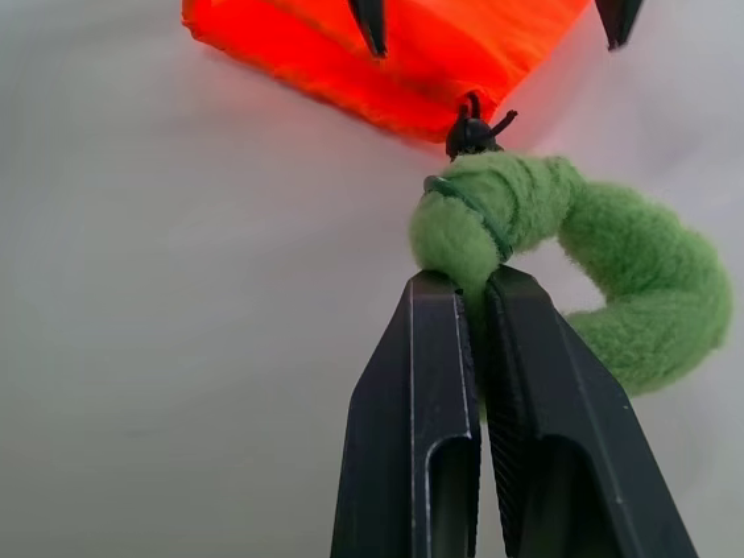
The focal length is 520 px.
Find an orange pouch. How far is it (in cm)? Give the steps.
Pixel: (479, 5)
Opposite edges: (194, 37), (561, 37)
Apparent size = 561 - 194 = 367 px
True size ≈ 16.3 cm
Distance = focal length × true size / apparent size = 520 × 16.3 / 367 = 23.1 cm
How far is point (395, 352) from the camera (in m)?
0.068
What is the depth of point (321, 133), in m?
0.211
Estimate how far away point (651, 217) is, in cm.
10.0
